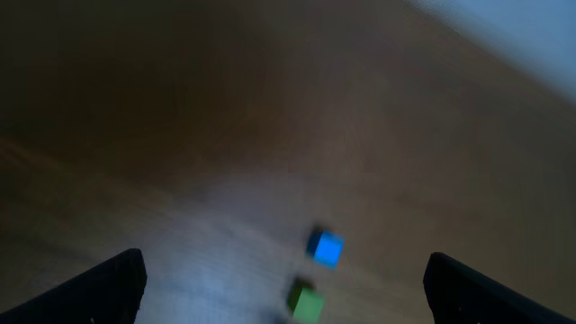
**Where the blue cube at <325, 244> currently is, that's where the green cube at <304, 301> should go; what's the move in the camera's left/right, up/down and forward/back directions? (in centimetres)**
2.3 to the right, 5.2 up and 1.6 forward

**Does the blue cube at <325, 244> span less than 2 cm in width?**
nope

